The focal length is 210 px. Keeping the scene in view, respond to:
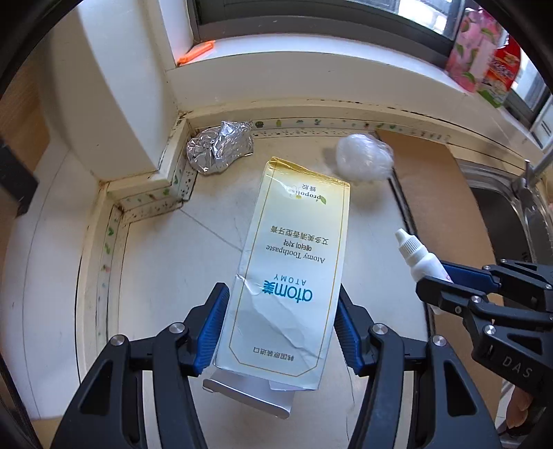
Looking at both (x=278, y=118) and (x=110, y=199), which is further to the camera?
(x=278, y=118)

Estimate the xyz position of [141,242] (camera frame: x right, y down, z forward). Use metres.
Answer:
(-0.133, 0.009, 0.183)

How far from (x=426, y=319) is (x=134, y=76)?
34.7 cm

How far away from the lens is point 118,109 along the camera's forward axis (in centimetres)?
11.2

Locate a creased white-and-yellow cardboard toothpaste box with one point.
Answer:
[294,256]

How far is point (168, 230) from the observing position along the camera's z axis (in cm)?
18.8

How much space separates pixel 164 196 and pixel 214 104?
0.387ft

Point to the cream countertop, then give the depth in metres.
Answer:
[166,263], 0.176 metres

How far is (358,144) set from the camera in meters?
0.17

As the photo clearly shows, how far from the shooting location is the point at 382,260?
0.18m

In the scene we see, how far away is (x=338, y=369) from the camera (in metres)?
0.14

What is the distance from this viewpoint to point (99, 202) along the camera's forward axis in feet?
0.55

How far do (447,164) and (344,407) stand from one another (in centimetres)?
32.3

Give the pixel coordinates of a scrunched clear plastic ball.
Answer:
(365,157)

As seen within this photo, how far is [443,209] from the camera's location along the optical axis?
0.617 feet

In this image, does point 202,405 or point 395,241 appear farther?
point 395,241

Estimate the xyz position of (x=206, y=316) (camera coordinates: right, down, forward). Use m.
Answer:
(-0.029, 0.035, 0.083)

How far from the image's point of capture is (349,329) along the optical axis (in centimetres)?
7.6

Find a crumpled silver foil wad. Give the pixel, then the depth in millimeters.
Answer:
[221, 147], 183 millimeters

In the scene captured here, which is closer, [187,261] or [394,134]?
[187,261]

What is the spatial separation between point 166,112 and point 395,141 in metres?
0.28
